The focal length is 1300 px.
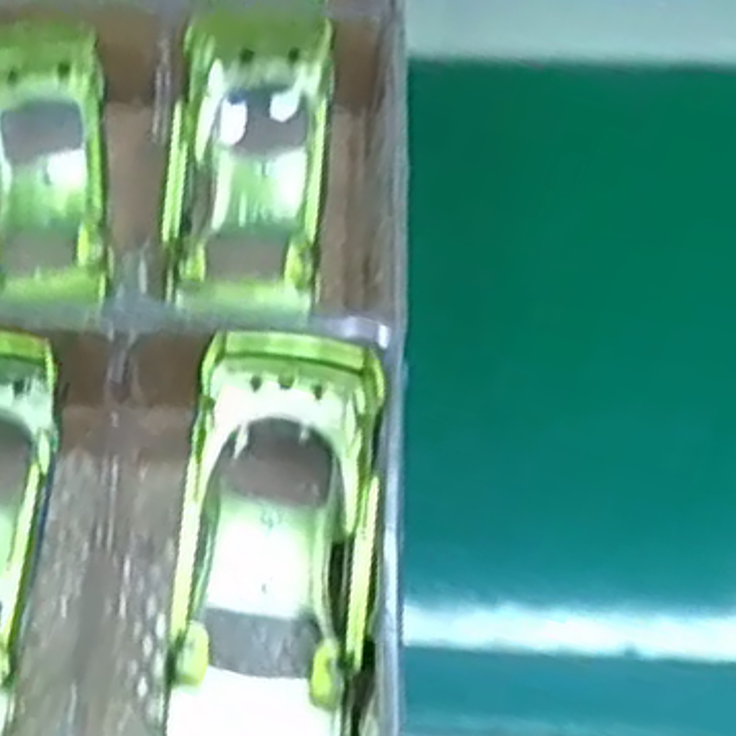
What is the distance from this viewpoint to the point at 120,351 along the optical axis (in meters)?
0.380

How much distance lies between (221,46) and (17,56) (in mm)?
76

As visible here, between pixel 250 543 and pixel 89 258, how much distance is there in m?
0.120

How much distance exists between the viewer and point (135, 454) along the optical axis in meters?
0.401

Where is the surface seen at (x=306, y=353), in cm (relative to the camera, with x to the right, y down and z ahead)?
(-1.8, -0.4, 37.4)

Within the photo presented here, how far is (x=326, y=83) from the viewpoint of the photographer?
1.535ft

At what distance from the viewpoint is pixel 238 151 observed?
46.4cm

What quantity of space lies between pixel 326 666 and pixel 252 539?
0.047 meters

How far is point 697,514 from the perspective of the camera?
824 mm

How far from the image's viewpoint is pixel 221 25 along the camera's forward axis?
48.1 centimetres

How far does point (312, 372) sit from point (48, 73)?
0.583ft

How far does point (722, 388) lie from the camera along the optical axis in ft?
2.663

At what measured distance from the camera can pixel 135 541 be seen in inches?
15.43

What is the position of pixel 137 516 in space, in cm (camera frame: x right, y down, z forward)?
(-7.2, 4.6, 39.7)

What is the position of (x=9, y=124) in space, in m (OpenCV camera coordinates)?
(-0.133, -0.090, 0.477)

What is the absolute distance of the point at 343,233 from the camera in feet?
1.551
